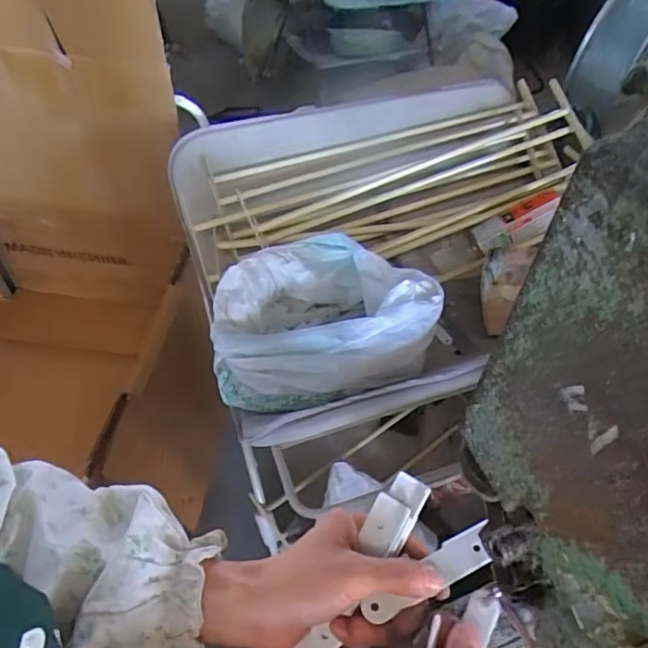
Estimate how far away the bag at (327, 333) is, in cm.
75.0
